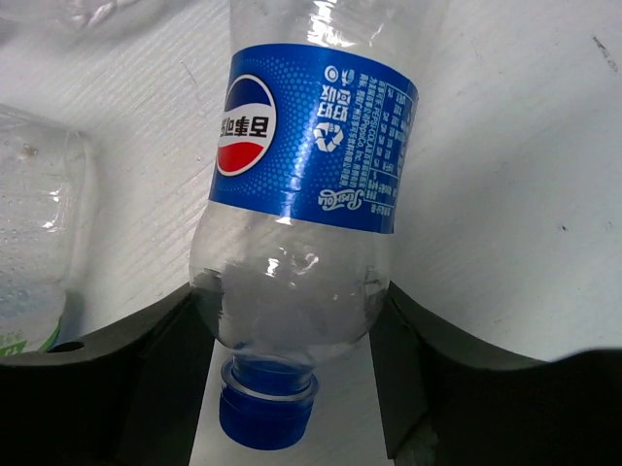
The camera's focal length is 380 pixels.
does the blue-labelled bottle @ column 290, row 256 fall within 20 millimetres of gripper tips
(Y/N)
N
